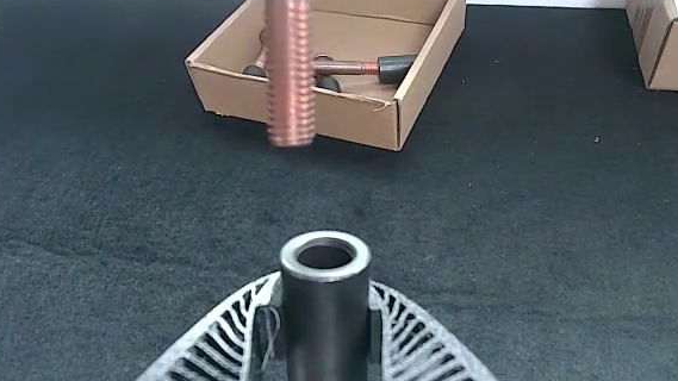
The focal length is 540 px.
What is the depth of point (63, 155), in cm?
37.6
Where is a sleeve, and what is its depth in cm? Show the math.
Pixel: (324, 330)
Opposite edges: (281, 320), (369, 320)
Size in the image = 369 - 281 = 88 px
True size ≈ 2.0 cm
Depth = focal length · true size / size in the image = 540 · 2.0 / 88 = 12.3 cm
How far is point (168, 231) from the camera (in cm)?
31.9
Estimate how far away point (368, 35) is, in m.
0.441
